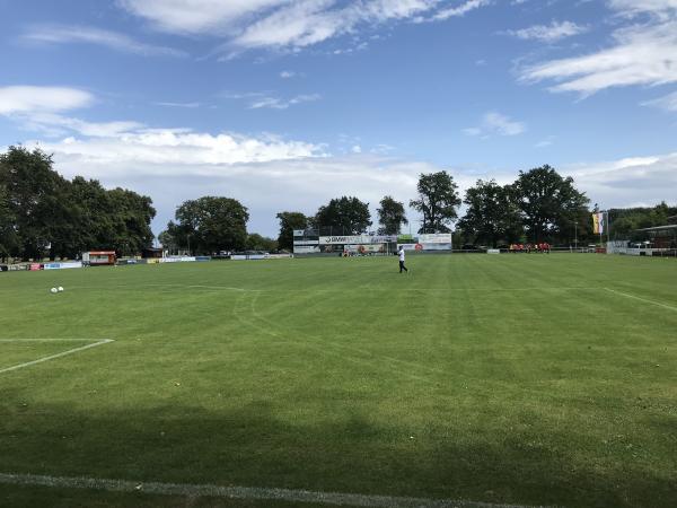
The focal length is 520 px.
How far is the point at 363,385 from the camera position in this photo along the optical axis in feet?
24.7

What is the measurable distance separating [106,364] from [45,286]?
25.1m

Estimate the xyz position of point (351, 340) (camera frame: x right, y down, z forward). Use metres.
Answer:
(0.28, 1.83, 11.12)

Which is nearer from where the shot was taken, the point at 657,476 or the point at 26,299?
the point at 657,476

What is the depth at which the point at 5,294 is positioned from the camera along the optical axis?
25625 millimetres

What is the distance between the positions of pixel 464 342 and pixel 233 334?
5.30 metres

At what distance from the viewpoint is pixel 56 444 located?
553 centimetres

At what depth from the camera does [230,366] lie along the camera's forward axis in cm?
901

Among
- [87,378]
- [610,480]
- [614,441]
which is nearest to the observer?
[610,480]

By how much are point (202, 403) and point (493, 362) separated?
476cm

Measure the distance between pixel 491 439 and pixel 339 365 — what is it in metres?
3.84

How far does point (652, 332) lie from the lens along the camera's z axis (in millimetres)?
11242

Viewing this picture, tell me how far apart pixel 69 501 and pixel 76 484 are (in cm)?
33

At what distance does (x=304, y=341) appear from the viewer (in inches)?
438

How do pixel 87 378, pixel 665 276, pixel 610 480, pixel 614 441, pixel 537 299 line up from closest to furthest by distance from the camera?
pixel 610 480, pixel 614 441, pixel 87 378, pixel 537 299, pixel 665 276

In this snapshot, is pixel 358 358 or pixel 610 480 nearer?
pixel 610 480

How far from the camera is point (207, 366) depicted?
904cm

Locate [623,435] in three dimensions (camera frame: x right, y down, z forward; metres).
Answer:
(2.94, 1.87, 5.40)

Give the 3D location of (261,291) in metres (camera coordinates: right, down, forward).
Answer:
(-3.39, 1.66, 22.95)

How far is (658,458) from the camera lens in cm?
481

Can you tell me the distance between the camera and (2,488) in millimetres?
4527

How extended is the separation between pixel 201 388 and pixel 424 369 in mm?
3467

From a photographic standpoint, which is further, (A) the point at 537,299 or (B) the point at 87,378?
(A) the point at 537,299
